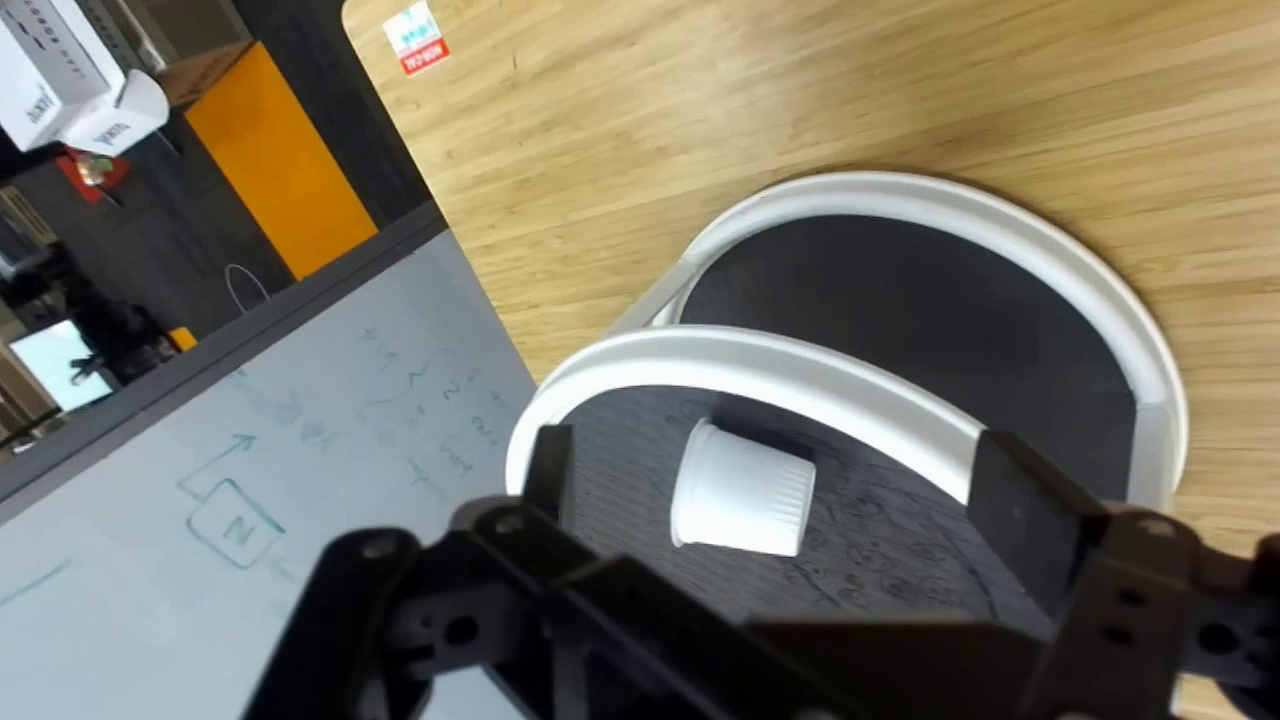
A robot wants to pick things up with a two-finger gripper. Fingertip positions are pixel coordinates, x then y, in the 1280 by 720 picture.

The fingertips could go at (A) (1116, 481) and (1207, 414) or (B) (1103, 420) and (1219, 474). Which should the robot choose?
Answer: A

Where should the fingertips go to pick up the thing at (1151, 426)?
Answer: [[1112, 474], [1201, 419]]

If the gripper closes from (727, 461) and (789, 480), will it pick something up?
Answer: No

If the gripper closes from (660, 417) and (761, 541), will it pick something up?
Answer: No

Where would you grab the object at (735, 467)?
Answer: [[681, 449], [845, 493]]

